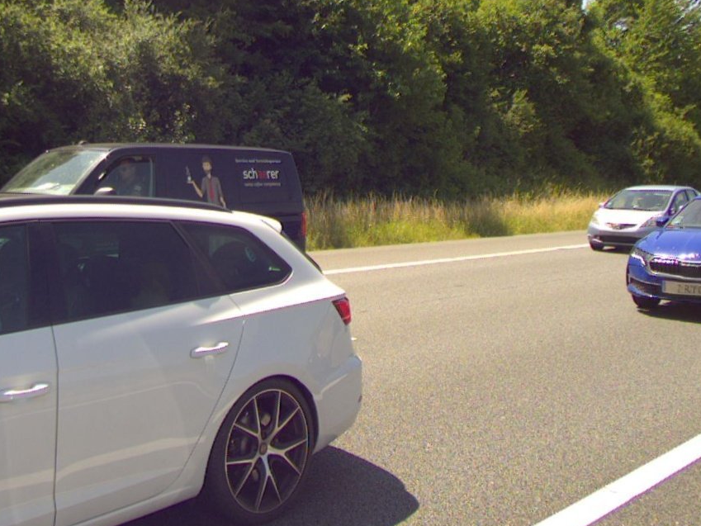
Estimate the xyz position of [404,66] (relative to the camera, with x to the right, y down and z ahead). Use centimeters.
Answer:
(170, -601, 2632)

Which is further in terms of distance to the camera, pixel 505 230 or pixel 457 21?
pixel 457 21

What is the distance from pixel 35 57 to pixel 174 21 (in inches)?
238

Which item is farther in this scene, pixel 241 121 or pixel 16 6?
pixel 241 121

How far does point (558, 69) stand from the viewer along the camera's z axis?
40.2 metres

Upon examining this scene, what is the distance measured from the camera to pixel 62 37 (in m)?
16.9

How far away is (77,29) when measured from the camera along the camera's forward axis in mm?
19510

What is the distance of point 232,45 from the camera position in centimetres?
2327

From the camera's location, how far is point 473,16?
3633 cm

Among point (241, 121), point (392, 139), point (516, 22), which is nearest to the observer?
point (241, 121)

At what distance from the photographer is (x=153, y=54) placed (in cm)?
1884

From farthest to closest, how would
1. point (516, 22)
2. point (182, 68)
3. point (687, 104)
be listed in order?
point (687, 104)
point (516, 22)
point (182, 68)

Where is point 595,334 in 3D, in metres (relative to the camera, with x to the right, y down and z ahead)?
(2.40, 0.66, 8.84)

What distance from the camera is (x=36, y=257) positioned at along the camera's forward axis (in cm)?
291

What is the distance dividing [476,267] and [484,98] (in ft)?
71.3

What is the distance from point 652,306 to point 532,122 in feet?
91.8

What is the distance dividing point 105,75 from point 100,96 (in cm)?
54

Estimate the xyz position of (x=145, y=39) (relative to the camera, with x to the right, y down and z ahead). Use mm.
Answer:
(-4693, -4964, 18156)

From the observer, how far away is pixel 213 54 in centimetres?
2279

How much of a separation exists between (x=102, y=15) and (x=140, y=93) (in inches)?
92.4

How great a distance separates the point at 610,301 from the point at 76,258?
935 centimetres

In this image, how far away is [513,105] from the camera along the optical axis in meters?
39.1

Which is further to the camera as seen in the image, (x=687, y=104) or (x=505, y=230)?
(x=687, y=104)
